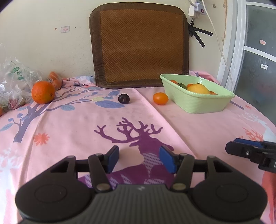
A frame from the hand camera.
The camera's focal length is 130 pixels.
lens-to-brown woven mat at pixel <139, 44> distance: 0.418 m
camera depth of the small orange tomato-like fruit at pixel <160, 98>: 0.287 m
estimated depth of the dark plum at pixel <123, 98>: 0.283 m
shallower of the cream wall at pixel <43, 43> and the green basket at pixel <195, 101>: the green basket
